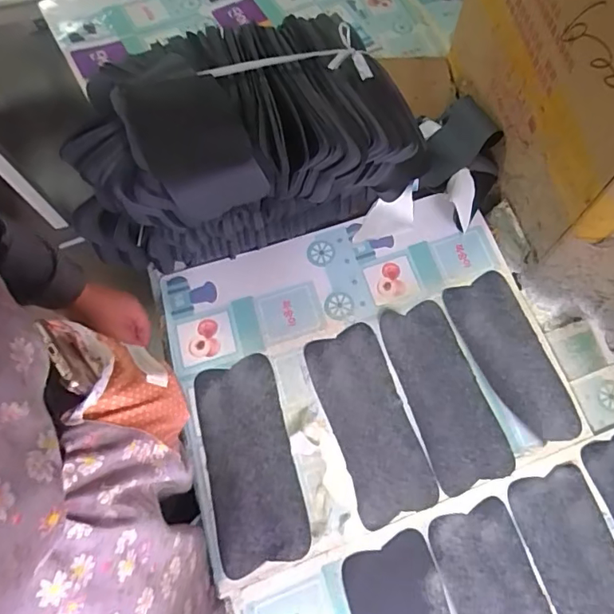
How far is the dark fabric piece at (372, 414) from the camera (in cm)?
62.0
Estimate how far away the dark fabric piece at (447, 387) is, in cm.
63.3
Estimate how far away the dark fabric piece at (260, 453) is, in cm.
59.4
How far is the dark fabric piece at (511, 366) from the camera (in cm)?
66.4
